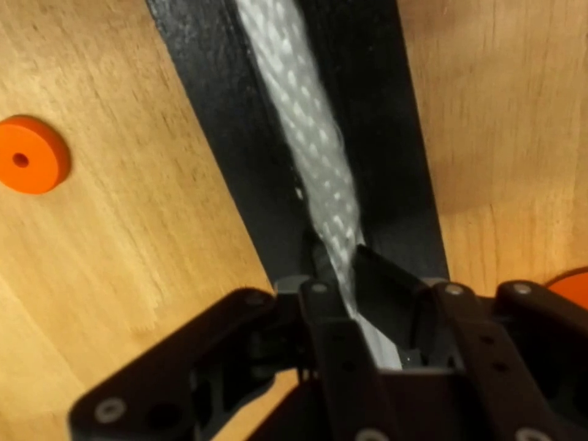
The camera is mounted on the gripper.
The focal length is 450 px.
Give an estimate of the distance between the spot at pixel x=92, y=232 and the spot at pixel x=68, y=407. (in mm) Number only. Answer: 159
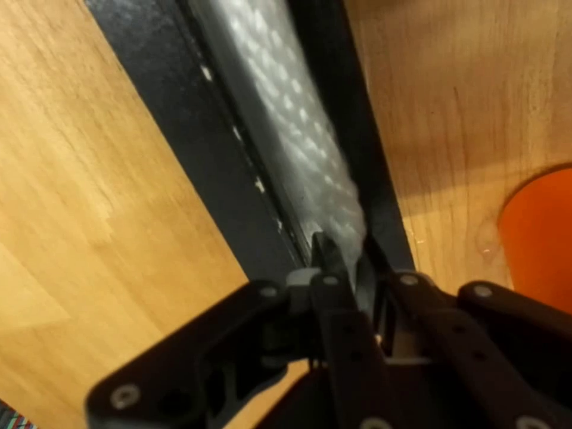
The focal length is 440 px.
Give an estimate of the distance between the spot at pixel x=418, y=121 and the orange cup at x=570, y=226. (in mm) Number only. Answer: 74
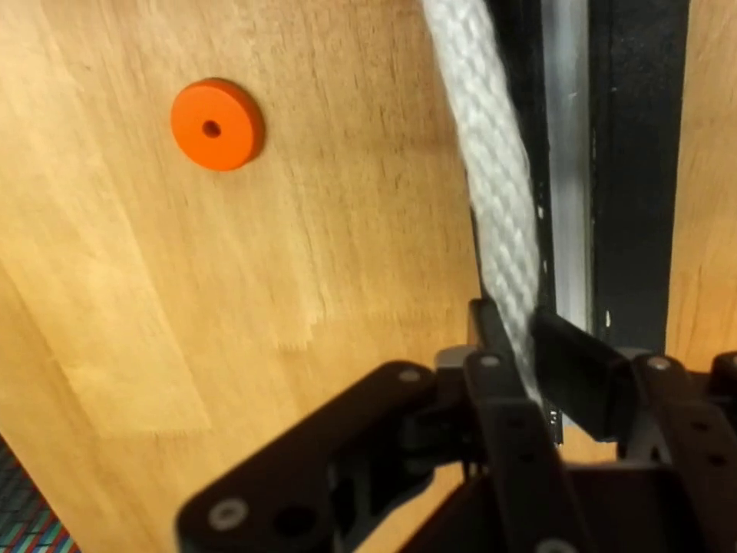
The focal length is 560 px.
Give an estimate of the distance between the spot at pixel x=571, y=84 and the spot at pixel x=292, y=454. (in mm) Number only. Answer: 133
